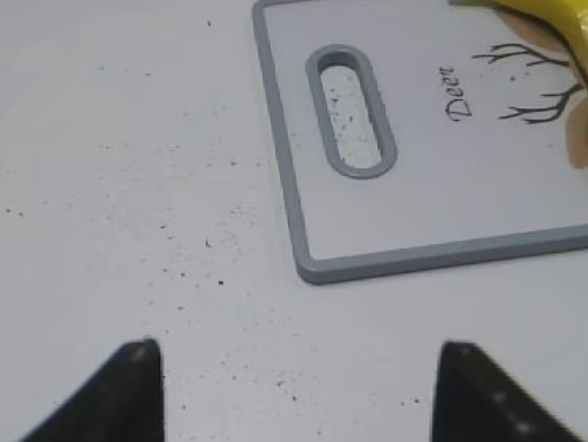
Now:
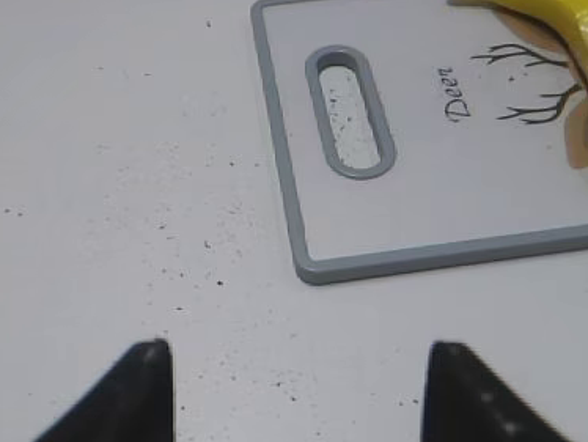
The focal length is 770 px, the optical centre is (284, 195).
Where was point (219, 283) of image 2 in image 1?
[220, 283]
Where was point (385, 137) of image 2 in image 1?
[387, 137]
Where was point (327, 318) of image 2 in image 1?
[329, 318]
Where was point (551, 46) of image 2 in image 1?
[552, 45]
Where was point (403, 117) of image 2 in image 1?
[404, 116]
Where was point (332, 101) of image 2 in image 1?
[333, 100]
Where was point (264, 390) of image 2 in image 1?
[266, 390]
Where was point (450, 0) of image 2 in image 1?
[451, 0]
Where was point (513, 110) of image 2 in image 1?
[514, 110]
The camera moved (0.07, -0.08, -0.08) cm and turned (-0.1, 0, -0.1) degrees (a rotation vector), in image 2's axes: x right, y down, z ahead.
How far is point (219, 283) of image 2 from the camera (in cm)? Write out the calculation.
In image 1: (220, 283)
Lens distortion: small
Corrected for the turn = (220, 283) rotated by (0.1, 0, 0.1) degrees = (220, 282)
Shift in x = 220 - 219 = 1 px, too small to triangulate
Depth by eye: about 40.2 cm
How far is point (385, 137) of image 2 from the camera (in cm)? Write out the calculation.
In image 1: (387, 137)
Lens distortion: small
Corrected for the turn = (387, 137) rotated by (0.1, 0, 0.1) degrees = (387, 136)
Shift in x = 387 - 385 = 2 px, too small to triangulate
Depth by eye: about 45.9 cm
